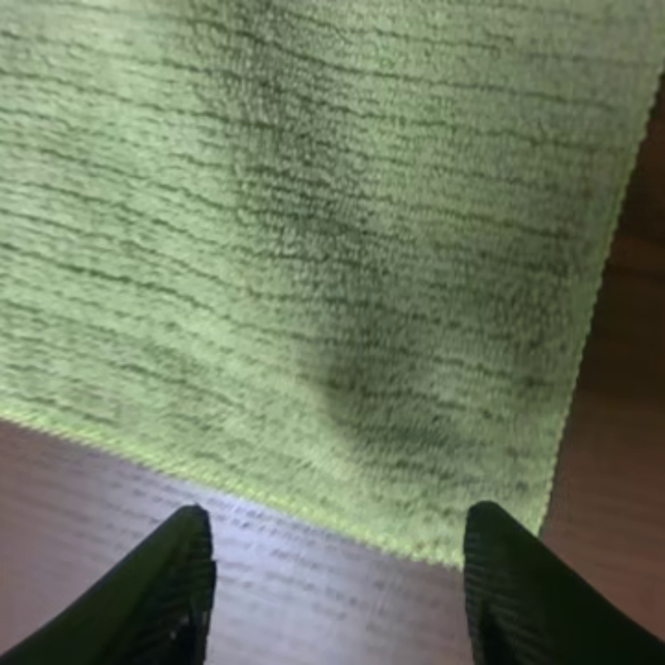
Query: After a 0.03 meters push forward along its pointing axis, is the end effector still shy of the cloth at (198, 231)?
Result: yes
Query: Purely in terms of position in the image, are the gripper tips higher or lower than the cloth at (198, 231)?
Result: The gripper tips are lower in the image.
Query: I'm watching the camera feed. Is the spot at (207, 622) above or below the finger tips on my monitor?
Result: The spot at (207, 622) appears below the finger tips in the camera image.
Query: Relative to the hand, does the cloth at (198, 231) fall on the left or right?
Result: It's left for the cloth at (198, 231).
